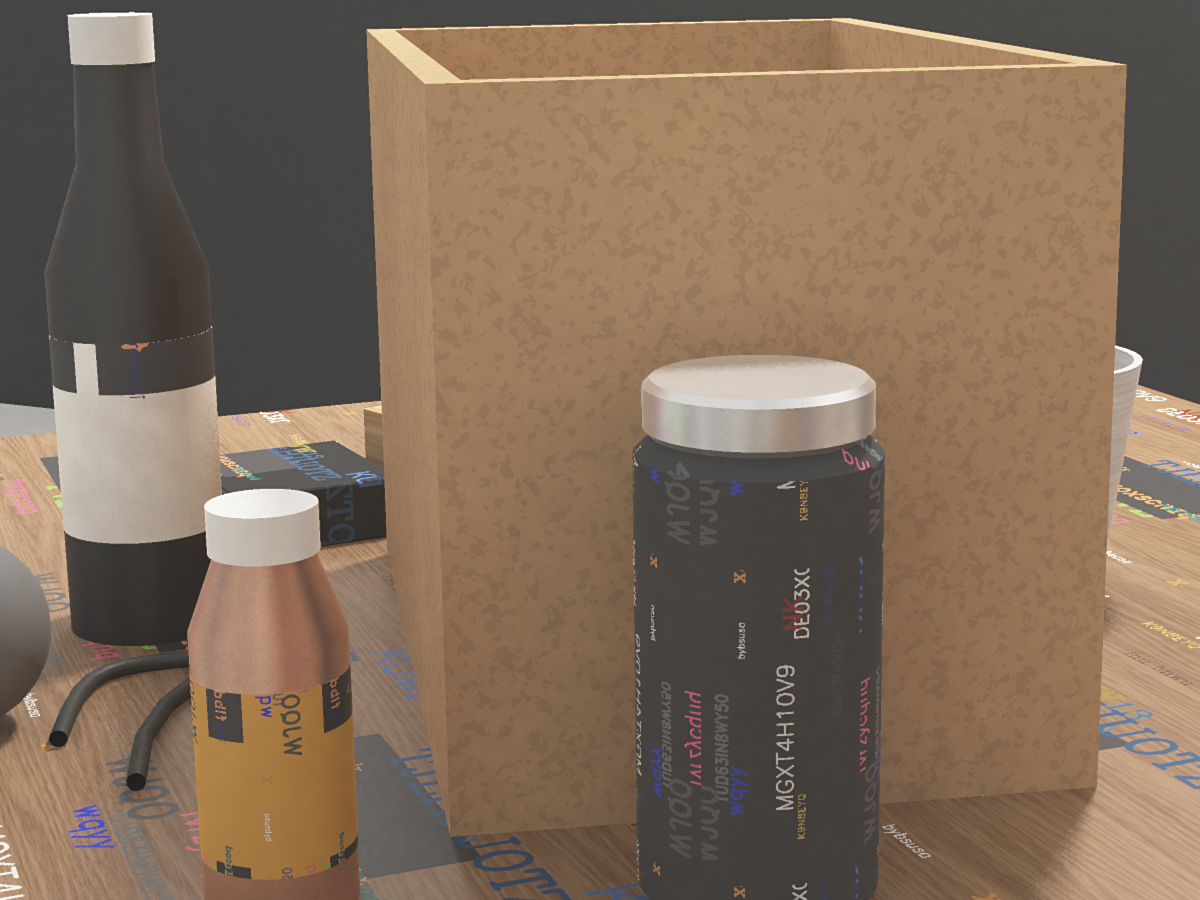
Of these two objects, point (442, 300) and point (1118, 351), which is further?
point (1118, 351)

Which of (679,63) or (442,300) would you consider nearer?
(442,300)

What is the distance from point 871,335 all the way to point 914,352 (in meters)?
0.014

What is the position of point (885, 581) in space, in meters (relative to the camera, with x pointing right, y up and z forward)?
(0.085, -0.039, 0.652)

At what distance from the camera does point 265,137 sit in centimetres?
466.0

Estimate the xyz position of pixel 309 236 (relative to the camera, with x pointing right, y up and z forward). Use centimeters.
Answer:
(-61.7, 45.3, 466.6)

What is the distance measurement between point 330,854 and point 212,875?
3.3cm

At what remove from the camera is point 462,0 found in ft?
14.367

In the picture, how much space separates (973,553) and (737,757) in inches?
5.01

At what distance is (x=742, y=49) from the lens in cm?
90.0

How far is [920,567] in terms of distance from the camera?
652mm

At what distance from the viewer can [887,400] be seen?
63.9 cm

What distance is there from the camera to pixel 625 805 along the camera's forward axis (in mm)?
655

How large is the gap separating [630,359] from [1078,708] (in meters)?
0.179

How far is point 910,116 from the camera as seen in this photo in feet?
2.034

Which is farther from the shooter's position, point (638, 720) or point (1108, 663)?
point (1108, 663)

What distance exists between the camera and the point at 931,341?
0.636 meters
